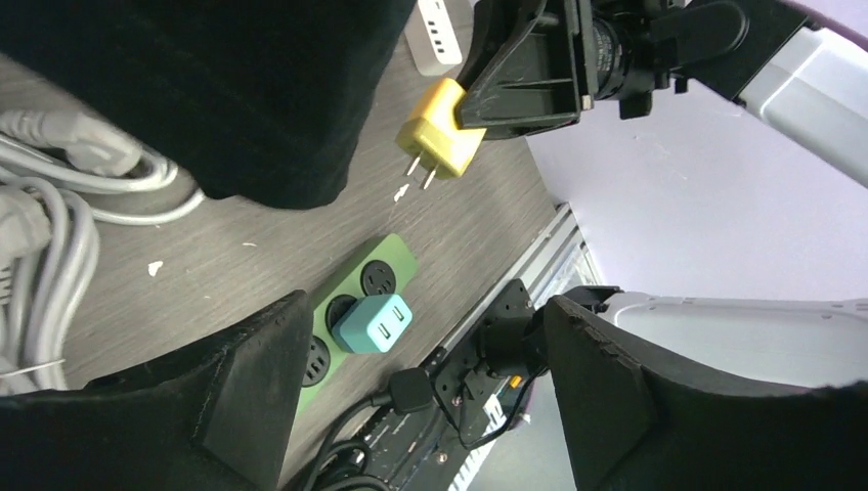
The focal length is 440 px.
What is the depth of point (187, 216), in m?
0.301
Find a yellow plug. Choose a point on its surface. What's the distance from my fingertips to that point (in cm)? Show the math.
Where the fingertips would meet: pixel (426, 301), depth ≈ 14.9 cm
Yellow plug: pixel (441, 145), depth ≈ 24.8 cm
Ahead = object depth - fingertip depth = 24.8 - 14.9 = 9.9 cm
Right of the fingertips ≈ 0.7 cm
Down from the fingertips ≈ -7.5 cm
Straight-line distance = sqrt(ahead^2 + right^2 + down^2) = sqrt(9.9^2 + 0.7^2 + (-7.5)^2) = 12.4 cm
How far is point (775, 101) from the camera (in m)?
0.274
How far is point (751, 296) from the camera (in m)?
0.616
